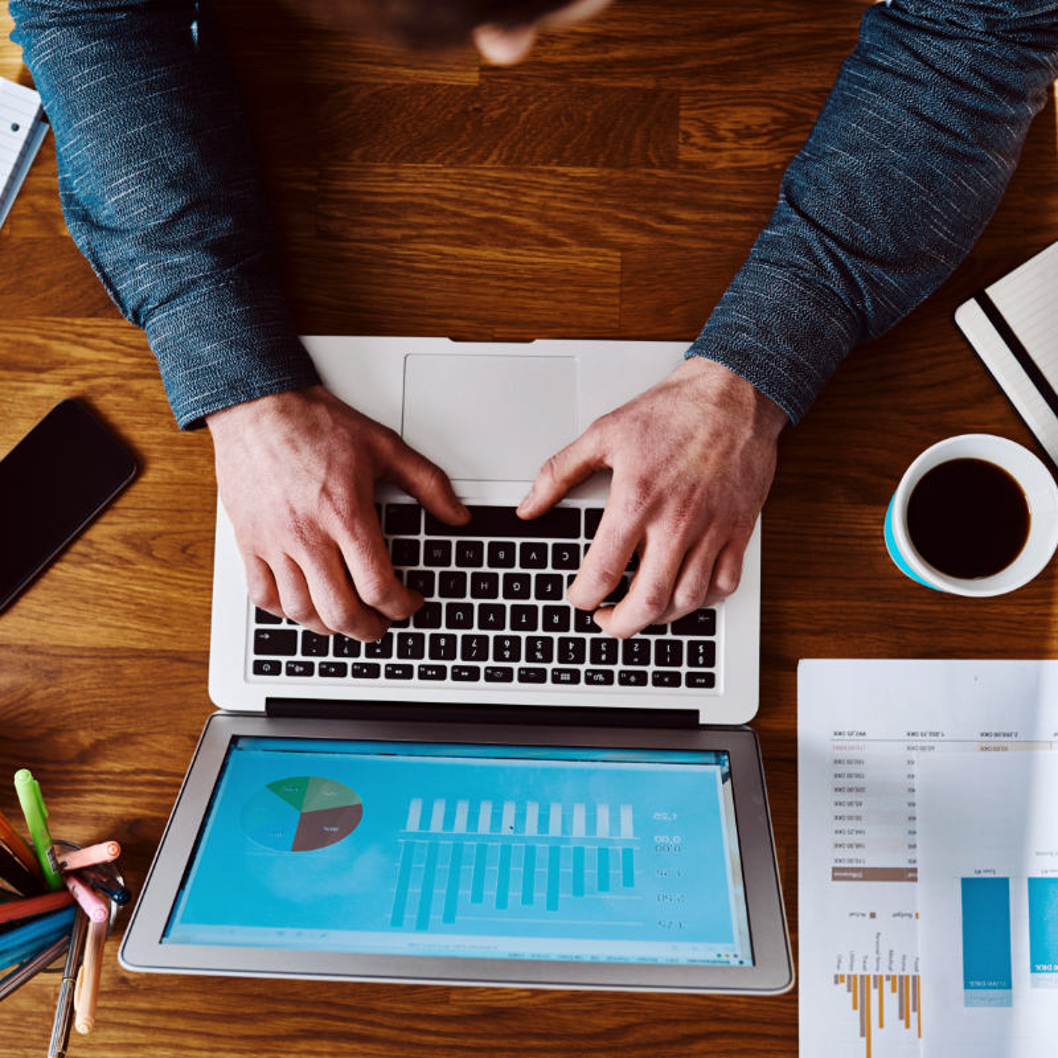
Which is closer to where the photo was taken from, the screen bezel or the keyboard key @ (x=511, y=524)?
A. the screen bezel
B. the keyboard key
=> A.
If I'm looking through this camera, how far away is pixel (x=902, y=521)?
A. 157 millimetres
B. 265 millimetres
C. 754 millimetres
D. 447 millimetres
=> C.
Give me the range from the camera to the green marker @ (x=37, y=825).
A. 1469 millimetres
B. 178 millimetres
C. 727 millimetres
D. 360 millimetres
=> C.
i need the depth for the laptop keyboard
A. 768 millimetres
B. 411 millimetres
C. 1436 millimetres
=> A.
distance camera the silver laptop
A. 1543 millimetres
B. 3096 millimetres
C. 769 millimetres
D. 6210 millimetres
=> C.
